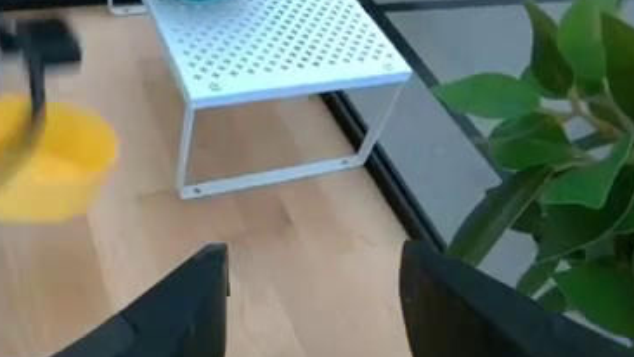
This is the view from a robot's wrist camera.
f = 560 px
Okay, how far behind the point at x=522, y=120 does the point at x=328, y=337 sit, in cm? Round it. Just the number.

31

distance from the point at x=603, y=139 to the point at x=522, y=120, in cm? Round it. Just the number.

3

How far apart are the point at x=328, y=337 and the point at x=621, y=335 in real space, point to point, in cm? Round it. Just the number.

35

How far does the point at x=349, y=170 lie from the point of view of this shot, in cm? Round it. Just the number.

62

the depth at the point at x=603, y=139, in cm? Round it. Just the number.

16

